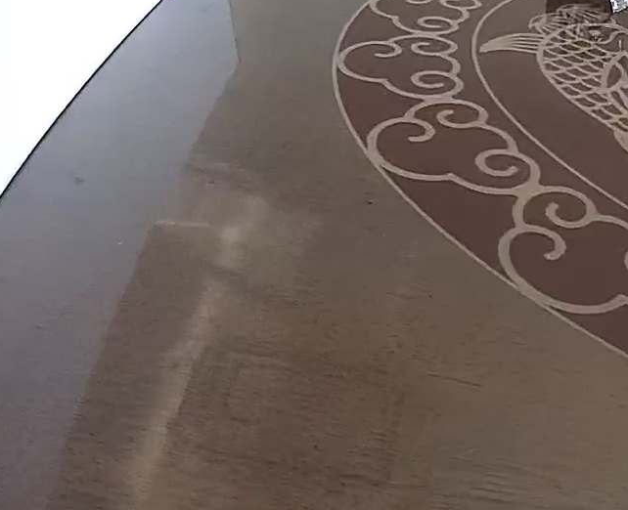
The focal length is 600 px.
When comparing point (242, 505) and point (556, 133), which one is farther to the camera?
point (556, 133)

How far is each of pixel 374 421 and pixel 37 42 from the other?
0.194 metres

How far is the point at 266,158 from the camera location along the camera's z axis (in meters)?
0.197

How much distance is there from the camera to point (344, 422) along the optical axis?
0.425ft

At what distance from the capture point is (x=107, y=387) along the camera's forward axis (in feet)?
0.470

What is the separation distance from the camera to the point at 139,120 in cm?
22.4

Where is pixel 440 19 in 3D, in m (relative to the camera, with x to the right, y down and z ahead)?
(0.055, -0.111, 0.261)

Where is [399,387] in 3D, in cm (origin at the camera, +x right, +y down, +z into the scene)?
(1.9, 3.0, 13.4)

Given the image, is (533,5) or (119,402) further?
(533,5)

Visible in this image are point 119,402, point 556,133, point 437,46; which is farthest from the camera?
point 437,46

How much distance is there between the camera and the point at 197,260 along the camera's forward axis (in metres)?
0.169

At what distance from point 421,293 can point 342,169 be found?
0.181 feet

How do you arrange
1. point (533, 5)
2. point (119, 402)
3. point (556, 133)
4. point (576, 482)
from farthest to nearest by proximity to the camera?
point (533, 5) → point (556, 133) → point (119, 402) → point (576, 482)

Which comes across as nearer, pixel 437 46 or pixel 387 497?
pixel 387 497

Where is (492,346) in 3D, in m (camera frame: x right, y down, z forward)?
(0.043, 0.021, 0.139)

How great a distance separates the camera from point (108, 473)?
0.417 ft

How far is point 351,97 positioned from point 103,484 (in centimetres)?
15.6

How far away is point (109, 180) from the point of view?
20.1 centimetres

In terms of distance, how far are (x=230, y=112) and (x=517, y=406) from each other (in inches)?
5.85

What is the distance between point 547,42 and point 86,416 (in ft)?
0.762

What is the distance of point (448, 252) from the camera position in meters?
0.161

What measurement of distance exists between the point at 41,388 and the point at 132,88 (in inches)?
5.69

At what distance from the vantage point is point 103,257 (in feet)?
0.574
